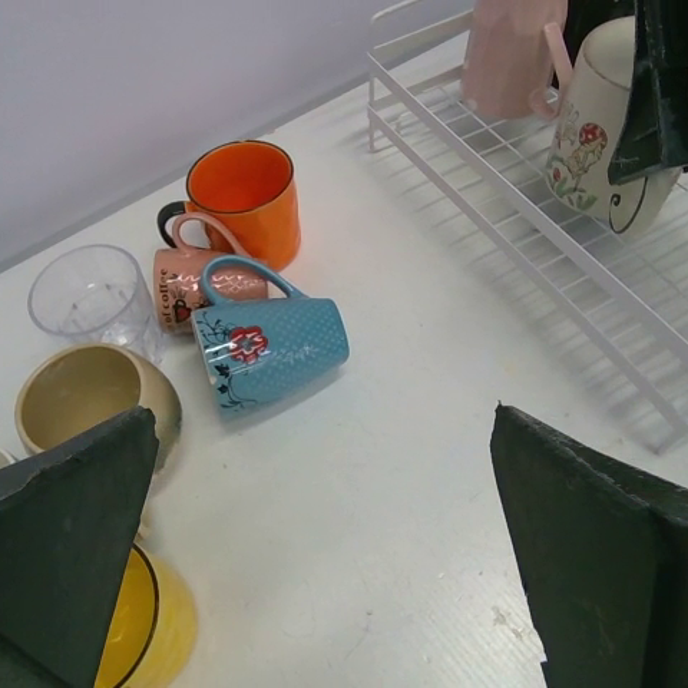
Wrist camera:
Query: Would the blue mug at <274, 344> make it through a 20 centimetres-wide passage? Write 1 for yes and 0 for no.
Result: 1
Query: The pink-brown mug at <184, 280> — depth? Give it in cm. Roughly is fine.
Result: About 43 centimetres from the camera.
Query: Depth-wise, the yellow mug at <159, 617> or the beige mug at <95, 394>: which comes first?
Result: The yellow mug is in front.
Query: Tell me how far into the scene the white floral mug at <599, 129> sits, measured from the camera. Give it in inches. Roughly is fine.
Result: The depth is 16 inches.
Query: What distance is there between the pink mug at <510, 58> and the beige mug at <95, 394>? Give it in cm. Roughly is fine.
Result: Best guess: 44 centimetres.
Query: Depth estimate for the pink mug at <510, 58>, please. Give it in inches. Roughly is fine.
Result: Depth: 19 inches.
